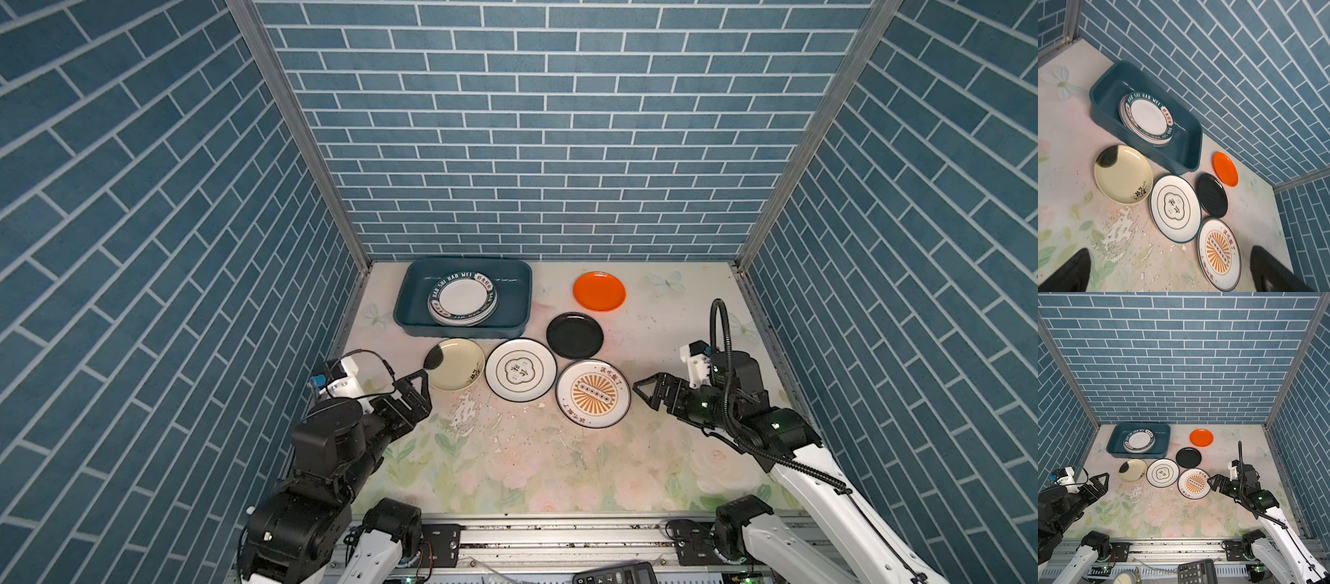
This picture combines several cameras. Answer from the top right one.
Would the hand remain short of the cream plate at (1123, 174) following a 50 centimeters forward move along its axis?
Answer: no
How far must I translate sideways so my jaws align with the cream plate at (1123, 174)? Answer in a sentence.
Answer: To be in line with the cream plate at (1123, 174), the fingertips should slide 11.5 centimeters left.
